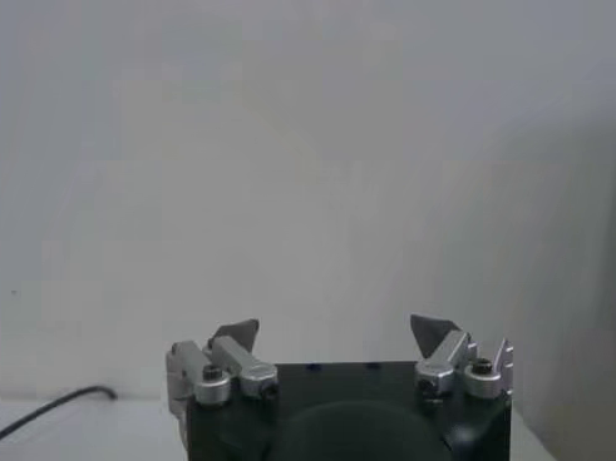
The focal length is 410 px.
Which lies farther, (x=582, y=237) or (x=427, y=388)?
(x=582, y=237)

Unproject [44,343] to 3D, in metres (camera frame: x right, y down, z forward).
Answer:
(-0.330, 0.143, 0.526)

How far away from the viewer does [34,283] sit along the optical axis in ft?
1.71

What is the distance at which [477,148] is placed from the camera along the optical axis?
1.689 feet

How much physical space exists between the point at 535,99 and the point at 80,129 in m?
0.56

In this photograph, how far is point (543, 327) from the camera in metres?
0.54

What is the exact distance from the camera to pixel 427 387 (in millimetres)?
150

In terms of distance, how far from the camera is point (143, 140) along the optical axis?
0.50 metres

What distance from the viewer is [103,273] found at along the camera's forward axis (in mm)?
521

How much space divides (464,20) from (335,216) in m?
0.28

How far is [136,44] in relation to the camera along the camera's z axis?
483 mm

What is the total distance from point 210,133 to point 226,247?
14.0cm

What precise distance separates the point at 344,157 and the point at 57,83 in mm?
345

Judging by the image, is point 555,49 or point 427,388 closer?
point 427,388

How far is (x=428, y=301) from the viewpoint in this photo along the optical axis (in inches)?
20.97

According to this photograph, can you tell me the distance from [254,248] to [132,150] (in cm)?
18.6

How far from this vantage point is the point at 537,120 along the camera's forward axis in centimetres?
51.3

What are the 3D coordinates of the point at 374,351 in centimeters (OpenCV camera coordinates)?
(8.8, 15.9, 53.6)

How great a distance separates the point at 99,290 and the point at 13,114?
0.747 feet

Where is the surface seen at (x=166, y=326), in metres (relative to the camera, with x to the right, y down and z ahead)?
(-0.178, 0.121, 0.526)

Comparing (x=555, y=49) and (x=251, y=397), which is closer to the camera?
(x=251, y=397)
